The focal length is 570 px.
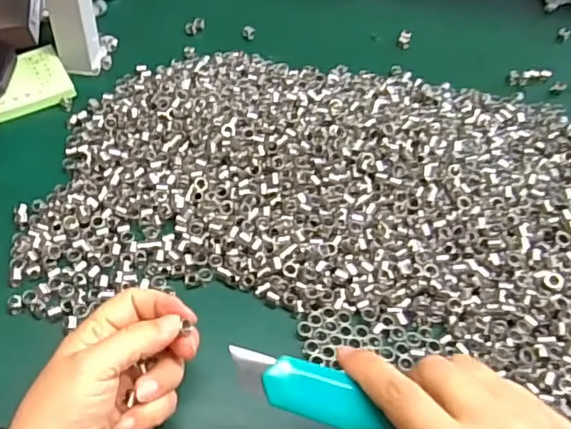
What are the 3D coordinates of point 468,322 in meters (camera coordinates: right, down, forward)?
(0.118, 0.071, 0.385)

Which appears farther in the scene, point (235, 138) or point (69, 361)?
point (235, 138)

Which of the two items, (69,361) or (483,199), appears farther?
(483,199)

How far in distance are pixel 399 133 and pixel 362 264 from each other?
12.1cm

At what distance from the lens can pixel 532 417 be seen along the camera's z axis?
24.6cm

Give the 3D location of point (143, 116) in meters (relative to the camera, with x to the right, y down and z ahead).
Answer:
(-0.118, -0.081, 0.467)

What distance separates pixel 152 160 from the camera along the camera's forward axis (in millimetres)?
443

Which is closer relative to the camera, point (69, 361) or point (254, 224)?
point (69, 361)

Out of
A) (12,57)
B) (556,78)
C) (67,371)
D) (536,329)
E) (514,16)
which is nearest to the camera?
(67,371)

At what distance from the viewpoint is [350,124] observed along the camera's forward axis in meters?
0.463

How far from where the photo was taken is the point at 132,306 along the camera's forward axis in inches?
12.25

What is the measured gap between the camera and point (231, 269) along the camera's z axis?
39.3 centimetres

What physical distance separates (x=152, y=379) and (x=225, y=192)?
0.176 metres

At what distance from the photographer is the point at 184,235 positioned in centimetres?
40.7

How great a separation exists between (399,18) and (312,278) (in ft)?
1.202

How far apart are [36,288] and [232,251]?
0.441 feet

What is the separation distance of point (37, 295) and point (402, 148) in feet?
0.942

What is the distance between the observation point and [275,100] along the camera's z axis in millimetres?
492

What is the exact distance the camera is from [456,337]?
0.379 meters

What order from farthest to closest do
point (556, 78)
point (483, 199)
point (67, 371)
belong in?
point (556, 78), point (483, 199), point (67, 371)

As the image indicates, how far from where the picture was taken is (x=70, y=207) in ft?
1.329

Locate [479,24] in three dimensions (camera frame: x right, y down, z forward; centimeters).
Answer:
(20.5, -20.3, 64.3)

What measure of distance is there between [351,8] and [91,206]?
394 millimetres
